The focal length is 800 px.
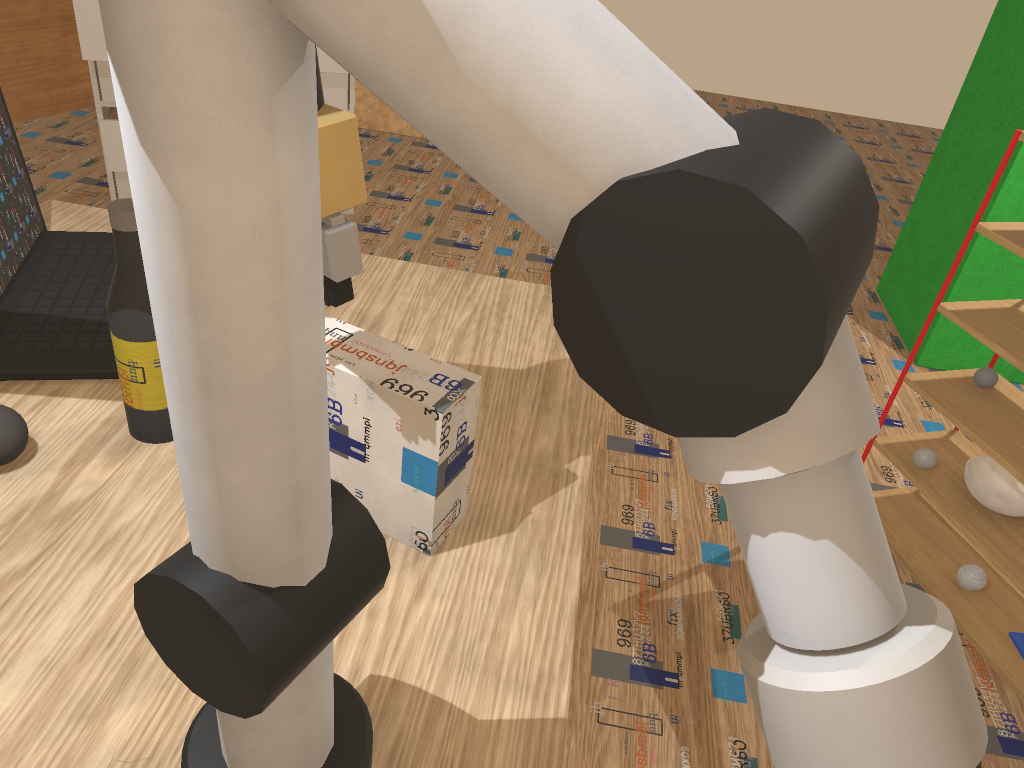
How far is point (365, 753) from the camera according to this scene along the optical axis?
50.7 cm

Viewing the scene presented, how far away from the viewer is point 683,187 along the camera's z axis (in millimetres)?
229

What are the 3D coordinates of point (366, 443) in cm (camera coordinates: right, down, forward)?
(-12.1, 4.9, 66.5)

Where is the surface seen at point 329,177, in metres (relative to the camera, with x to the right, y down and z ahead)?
(-0.109, -0.123, 0.478)

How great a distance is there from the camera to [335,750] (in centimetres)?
50.5

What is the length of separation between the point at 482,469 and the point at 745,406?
563 mm

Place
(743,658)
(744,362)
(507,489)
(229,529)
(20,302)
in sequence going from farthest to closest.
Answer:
(20,302), (507,489), (229,529), (743,658), (744,362)

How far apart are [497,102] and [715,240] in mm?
76

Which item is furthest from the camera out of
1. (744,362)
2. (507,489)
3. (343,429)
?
(507,489)

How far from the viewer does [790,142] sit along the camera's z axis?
0.864 feet

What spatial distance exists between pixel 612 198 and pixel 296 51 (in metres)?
0.12

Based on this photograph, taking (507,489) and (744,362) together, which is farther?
(507,489)

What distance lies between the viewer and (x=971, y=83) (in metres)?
2.30

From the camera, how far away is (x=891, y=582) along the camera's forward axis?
27.7 centimetres

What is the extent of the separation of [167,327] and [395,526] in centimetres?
41.7

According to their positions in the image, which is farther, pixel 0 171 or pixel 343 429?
pixel 0 171

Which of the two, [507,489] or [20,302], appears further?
[20,302]

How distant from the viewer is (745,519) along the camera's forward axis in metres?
0.28

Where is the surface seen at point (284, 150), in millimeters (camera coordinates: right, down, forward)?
(-79, -81, 279)

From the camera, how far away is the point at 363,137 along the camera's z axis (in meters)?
3.42

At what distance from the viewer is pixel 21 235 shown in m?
0.99

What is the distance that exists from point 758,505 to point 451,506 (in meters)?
0.45

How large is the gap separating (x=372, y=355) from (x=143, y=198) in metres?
0.38
